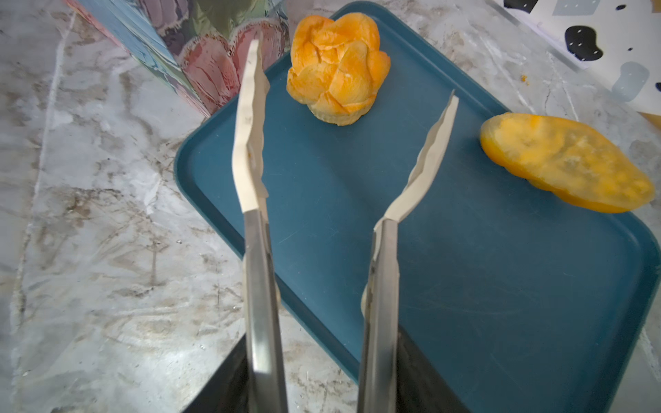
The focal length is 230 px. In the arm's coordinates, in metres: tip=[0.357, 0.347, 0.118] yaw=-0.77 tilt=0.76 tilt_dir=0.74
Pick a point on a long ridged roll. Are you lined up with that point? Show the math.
Long ridged roll: at (565, 164)
Going straight down, the gripper lands at: (315, 308)
Error right in the image ≈ 0.202 m
Error up in the image ≈ 0.105 m
Image right, in the arm's axes = (cos(yaw), sin(yaw)) = (cos(-0.77), sin(-0.77)) = (0.718, -0.696)
Image up, in the arm's axes = (-sin(yaw), cos(yaw)) = (0.696, 0.718)
Move = error right * image right + error up * image up = 0.202 * (0.718, -0.696) + 0.105 * (0.696, 0.718) = (0.218, -0.065) m
Goal = tip + move = (0.357, 0.347) + (0.218, -0.065) = (0.575, 0.282) m
Length of the move = sqrt(0.218^2 + (-0.065)^2) = 0.227 m
Lined up (within 0.02 m)? 0.227 >= 0.02, so no
